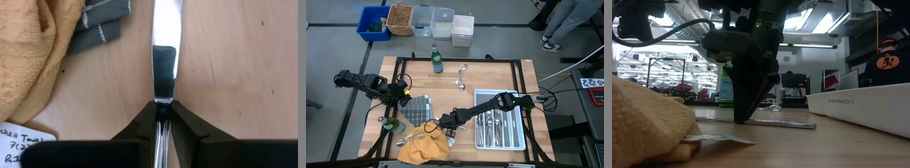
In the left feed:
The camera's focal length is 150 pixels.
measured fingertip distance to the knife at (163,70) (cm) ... 2.9
